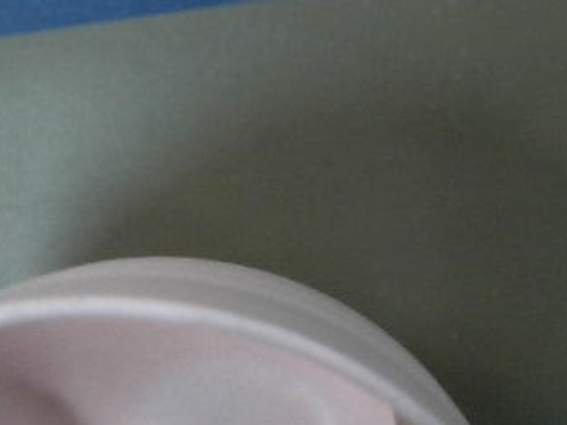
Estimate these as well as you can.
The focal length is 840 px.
- depth of pixel (262,198)
In metres, please. Leave out the unit.
= 0.159
- distance from camera to pixel (313,102)? In metres, please. Leave out the unit.
= 0.151
- Camera-to-pixel (2,226) range? In metres, please. Leave out the unit.
= 0.168
